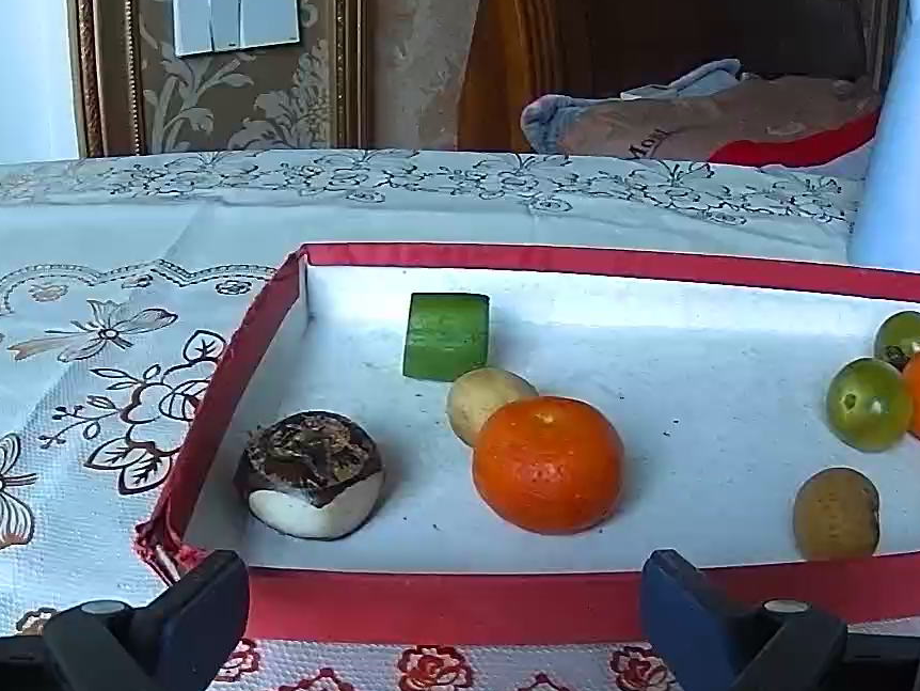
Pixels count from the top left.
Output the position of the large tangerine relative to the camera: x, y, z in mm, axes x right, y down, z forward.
[28, 25, 218]
